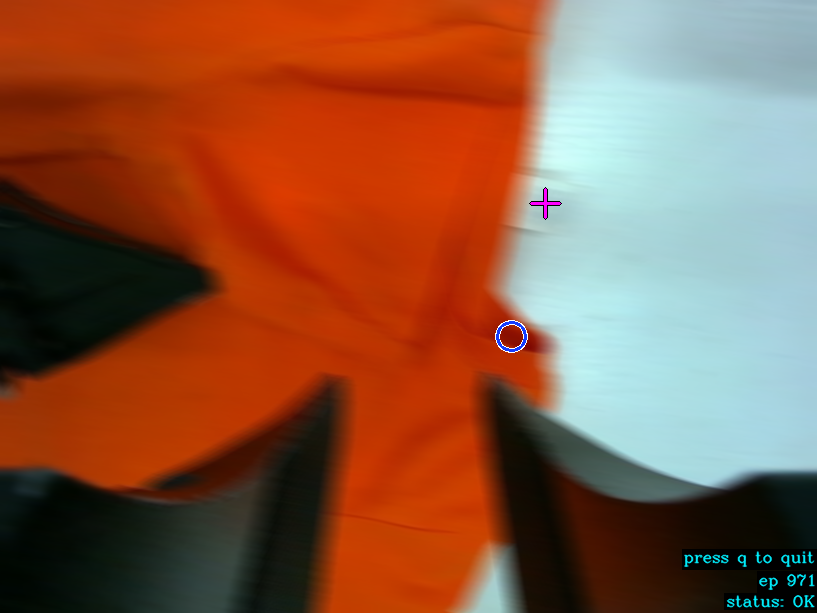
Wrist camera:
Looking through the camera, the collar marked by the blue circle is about 0.268 m away.
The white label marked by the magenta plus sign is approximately 0.023 m in width.
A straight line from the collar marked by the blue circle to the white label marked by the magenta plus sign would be 0.071 m long.
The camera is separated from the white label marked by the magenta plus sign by 0.241 m.
